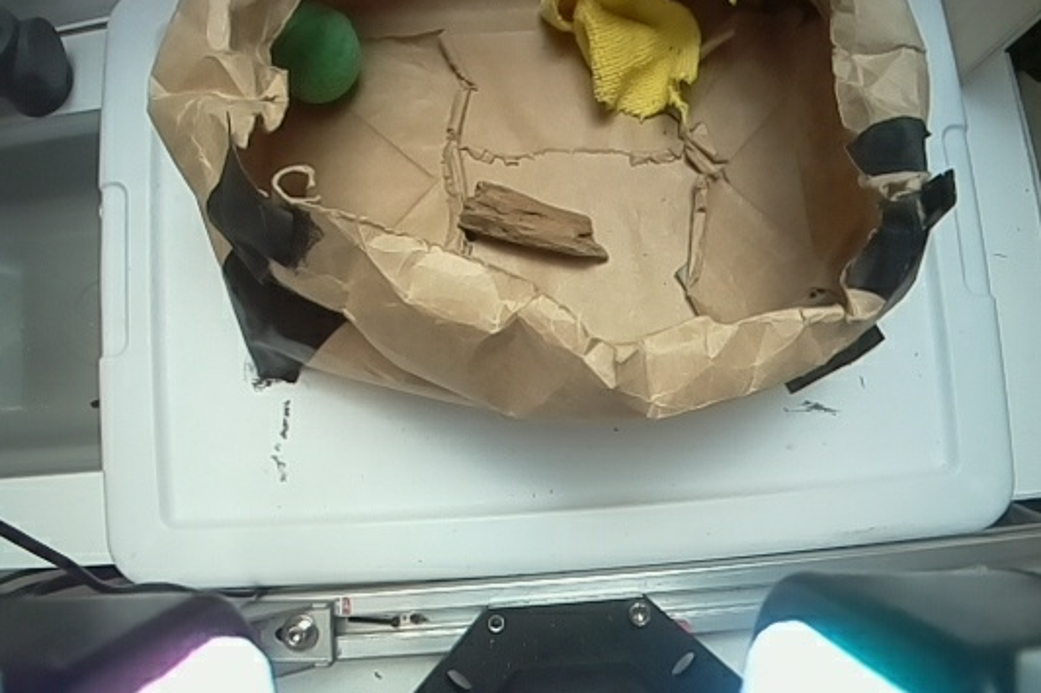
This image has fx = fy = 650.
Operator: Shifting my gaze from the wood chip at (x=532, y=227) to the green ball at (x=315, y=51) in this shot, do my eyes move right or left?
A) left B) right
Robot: A
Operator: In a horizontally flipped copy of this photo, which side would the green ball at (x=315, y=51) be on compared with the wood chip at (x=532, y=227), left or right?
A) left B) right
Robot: B
